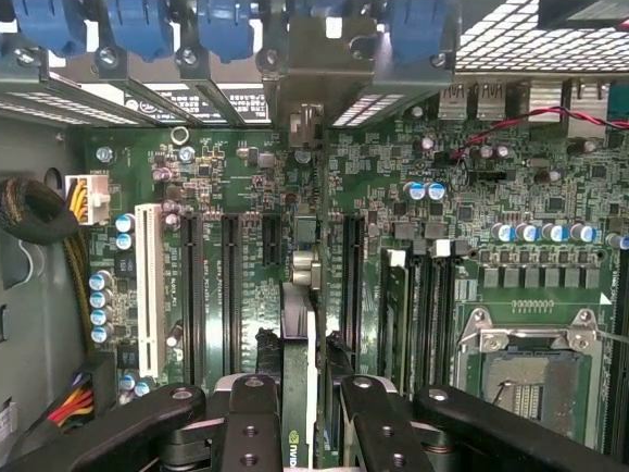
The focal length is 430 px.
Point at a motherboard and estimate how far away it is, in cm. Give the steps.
Pixel: (463, 270)
Opposite edges: (91, 234), (617, 286)
Span in the image = sqrt((617 - 91)^2 + (286 - 234)^2) = 529 px
Actual span: about 27.3 cm
Distance from the camera = focal length * actual span / span in the image = 430 * 27.3 / 529 = 22.2 cm
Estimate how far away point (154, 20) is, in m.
0.091
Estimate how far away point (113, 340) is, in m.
0.222
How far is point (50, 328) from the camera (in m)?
0.197
